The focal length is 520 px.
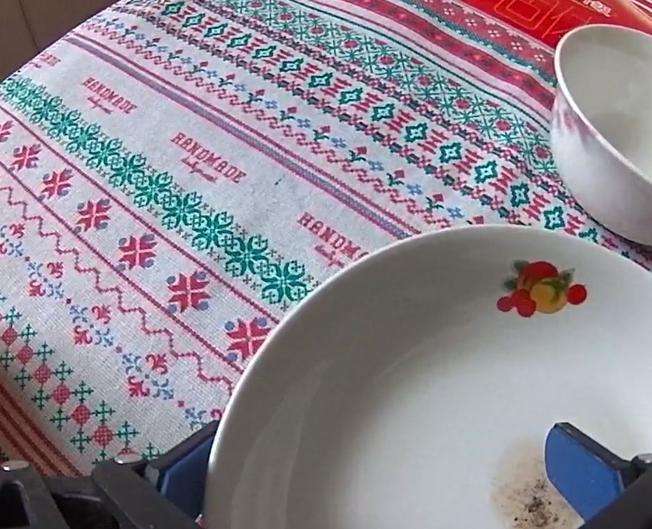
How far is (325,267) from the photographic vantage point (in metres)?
0.192

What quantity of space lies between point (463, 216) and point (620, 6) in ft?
0.932

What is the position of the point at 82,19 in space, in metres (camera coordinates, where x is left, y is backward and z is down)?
(0.471, -0.836, -0.465)

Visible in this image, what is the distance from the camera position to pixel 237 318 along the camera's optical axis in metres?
0.181

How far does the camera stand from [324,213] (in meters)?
0.204

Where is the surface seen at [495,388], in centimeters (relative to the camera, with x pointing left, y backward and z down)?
(-5.4, -15.8, 3.9)

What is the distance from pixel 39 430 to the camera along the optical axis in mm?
157

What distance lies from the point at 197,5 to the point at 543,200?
0.722 feet

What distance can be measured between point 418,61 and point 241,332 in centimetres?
16.5

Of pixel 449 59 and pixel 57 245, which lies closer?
pixel 57 245

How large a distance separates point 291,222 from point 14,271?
4.59 inches

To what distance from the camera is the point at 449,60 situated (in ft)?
0.836

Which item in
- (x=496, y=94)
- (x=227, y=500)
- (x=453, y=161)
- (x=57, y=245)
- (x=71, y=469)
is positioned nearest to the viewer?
(x=227, y=500)

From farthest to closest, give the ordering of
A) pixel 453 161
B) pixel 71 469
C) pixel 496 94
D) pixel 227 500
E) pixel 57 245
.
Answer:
pixel 496 94
pixel 453 161
pixel 57 245
pixel 71 469
pixel 227 500

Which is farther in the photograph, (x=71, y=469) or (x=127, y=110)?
(x=127, y=110)

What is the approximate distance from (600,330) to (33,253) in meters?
0.218

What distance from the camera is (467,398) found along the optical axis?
0.155 meters

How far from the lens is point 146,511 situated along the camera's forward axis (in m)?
0.078

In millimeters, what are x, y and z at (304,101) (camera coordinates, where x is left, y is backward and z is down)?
(11, -233, -75)

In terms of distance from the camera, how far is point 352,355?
0.491 feet

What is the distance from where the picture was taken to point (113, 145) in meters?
0.219

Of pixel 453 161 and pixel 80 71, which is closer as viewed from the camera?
pixel 453 161

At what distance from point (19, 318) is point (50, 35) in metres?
0.850
